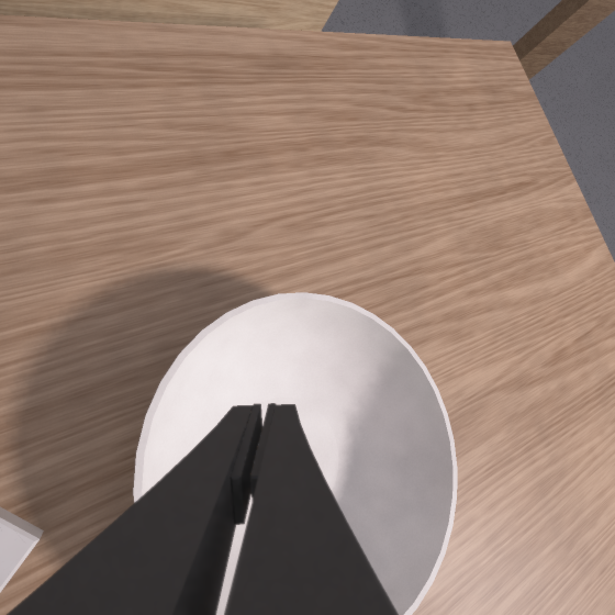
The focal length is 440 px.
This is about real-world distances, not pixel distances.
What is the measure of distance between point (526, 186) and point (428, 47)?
0.513 ft

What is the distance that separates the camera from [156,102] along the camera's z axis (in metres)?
0.269

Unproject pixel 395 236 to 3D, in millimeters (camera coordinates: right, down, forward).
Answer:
(65, -52, 327)

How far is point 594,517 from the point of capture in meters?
0.340

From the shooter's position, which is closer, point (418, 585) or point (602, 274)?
point (418, 585)

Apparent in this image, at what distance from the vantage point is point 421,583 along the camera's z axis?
0.698 feet

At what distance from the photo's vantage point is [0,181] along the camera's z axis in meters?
0.220

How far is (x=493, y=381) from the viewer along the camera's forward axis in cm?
33.2

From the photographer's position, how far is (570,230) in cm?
43.0

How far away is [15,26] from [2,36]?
0.010 m

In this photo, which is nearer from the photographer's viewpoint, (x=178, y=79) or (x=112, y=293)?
(x=112, y=293)

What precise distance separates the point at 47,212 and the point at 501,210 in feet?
1.137

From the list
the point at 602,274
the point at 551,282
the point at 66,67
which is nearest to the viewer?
the point at 66,67

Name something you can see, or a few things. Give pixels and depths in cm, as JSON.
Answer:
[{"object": "bowl", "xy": [345, 420], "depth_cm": 26.3}]

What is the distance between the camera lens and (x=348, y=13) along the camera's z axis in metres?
1.578

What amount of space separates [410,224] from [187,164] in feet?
0.548

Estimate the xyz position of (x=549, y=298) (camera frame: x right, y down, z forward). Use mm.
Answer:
(211, -8, 388)

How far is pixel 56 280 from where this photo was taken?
0.219 meters
